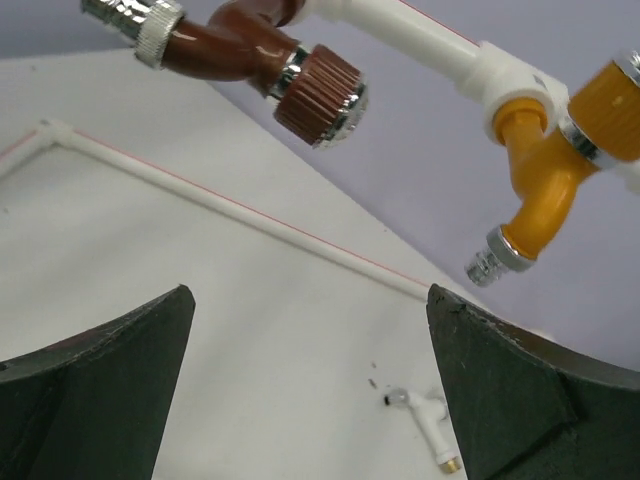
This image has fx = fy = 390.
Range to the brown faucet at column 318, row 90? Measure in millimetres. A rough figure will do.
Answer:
148 millimeters.
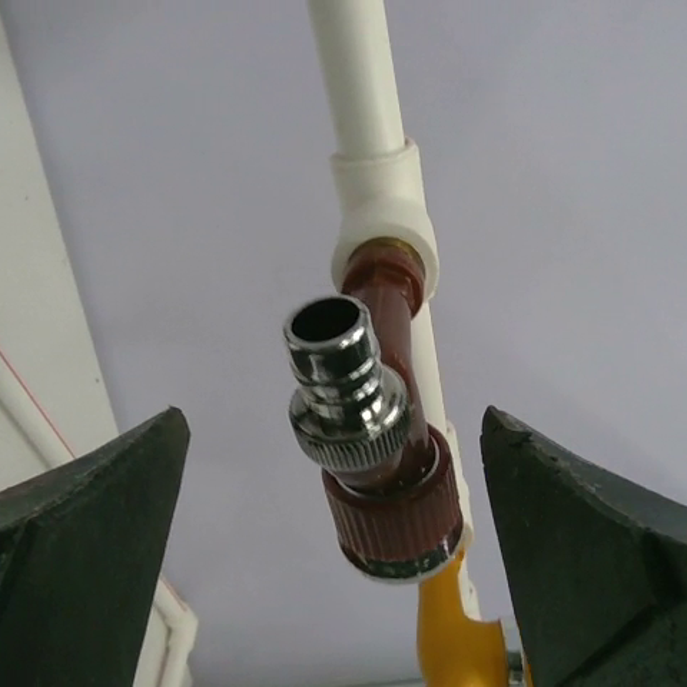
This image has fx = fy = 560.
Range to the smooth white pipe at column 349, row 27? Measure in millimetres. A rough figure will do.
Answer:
181 millimeters.
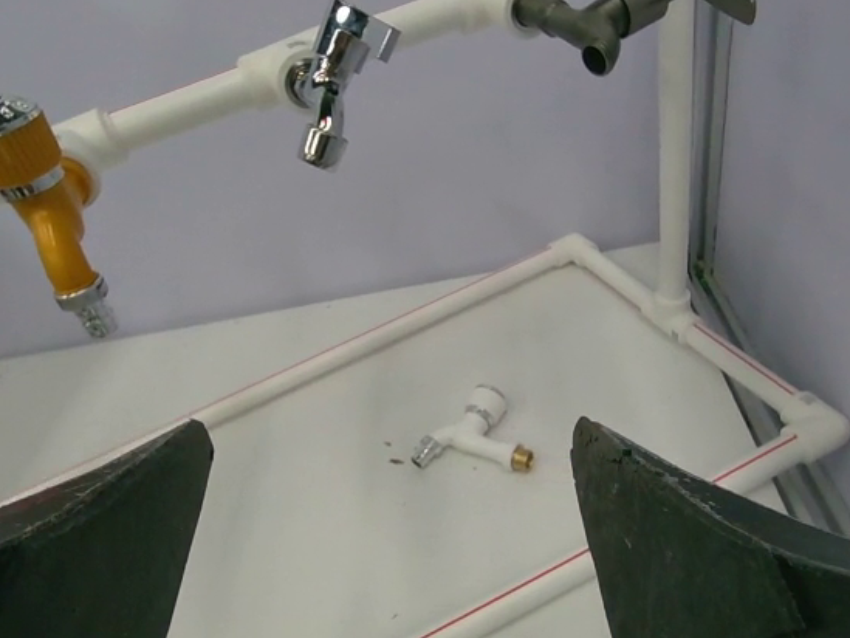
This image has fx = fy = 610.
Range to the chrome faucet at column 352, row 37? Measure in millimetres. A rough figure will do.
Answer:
305 millimeters.
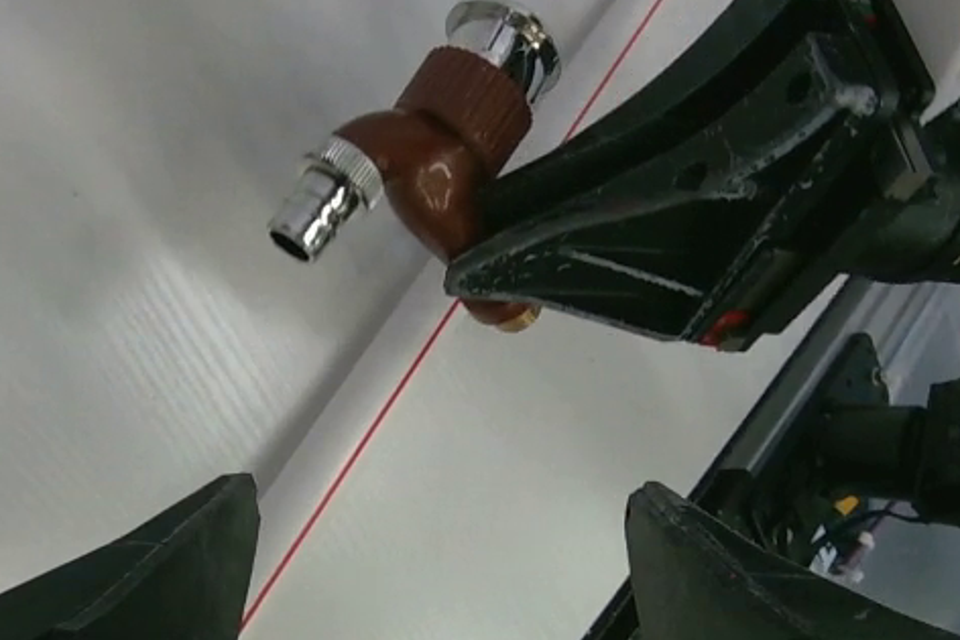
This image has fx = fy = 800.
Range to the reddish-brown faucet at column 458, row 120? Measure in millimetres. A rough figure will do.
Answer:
221 millimeters.
